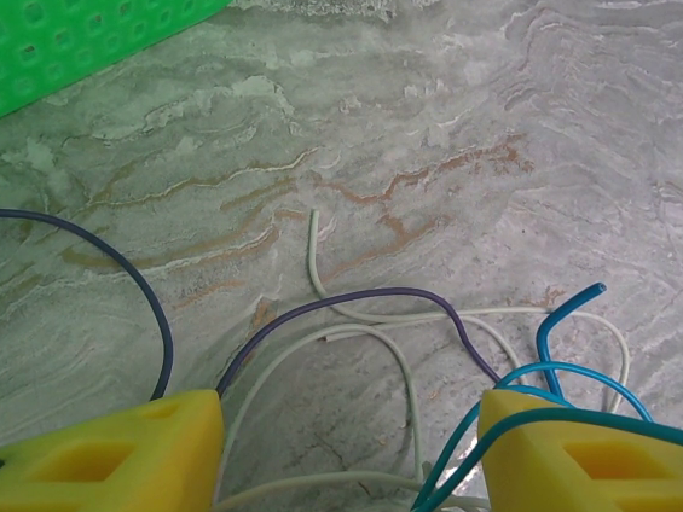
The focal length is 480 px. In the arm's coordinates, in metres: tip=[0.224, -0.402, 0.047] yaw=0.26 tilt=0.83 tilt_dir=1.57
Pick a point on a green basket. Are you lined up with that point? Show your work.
Green basket: at (42, 17)
Spot straight below the gripper: (319, 415)
Gap right in the image ~ -0.063 m
Gap up in the image ~ 0.070 m
Image right, in the arm's axes = (cos(yaw), sin(yaw)) = (cos(0.26), sin(0.26)) = (0.966, 0.257)
Image up, in the arm's axes = (-sin(yaw), cos(yaw)) = (-0.257, 0.966)
Move = gap right * image right + gap up * image up = -0.063 * (0.966, 0.257) + 0.070 * (-0.257, 0.966) = (-0.079, 0.051) m
Target = tip + move = (0.224, -0.402) + (-0.079, 0.051) = (0.145, -0.351) m
Length of the move = sqrt((-0.079)**2 + 0.051**2) = 0.094 m
Lined up (within 0.02 m)? 0.094 >= 0.02, so no
